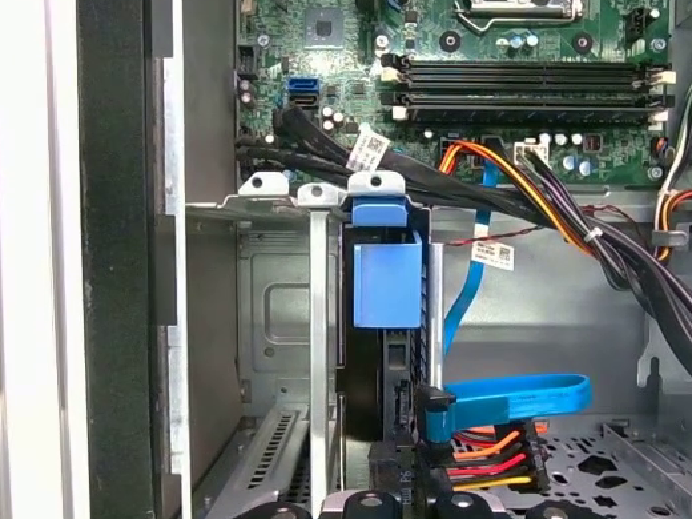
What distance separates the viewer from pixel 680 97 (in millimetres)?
298

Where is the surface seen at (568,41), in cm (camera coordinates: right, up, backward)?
(12.7, 12.4, -29.3)

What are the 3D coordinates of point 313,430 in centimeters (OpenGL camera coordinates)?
(-1.0, -5.5, -17.0)

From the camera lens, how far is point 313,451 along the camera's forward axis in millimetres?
170

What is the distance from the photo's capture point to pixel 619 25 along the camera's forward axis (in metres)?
0.29

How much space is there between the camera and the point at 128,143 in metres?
0.15

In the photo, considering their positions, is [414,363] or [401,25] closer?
[414,363]

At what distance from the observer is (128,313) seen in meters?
0.15

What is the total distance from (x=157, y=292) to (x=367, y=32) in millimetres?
211

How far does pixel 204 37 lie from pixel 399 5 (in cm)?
11.7

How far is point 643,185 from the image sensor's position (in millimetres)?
297

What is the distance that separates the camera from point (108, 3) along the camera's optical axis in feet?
0.48

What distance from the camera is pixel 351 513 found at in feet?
0.35

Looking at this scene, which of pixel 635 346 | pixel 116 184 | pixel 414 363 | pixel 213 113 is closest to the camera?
pixel 116 184

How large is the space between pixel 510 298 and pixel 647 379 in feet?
0.29

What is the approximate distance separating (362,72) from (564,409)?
8.29 inches

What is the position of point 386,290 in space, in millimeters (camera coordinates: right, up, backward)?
(13, -10, -163)

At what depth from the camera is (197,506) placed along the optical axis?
20.2cm

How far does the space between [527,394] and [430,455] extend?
5.0 centimetres

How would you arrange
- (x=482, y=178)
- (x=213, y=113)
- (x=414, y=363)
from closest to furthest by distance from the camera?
(x=414, y=363)
(x=213, y=113)
(x=482, y=178)

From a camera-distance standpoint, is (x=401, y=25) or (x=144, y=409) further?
(x=401, y=25)

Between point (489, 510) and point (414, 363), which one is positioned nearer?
point (489, 510)

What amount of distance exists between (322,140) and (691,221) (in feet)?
0.64
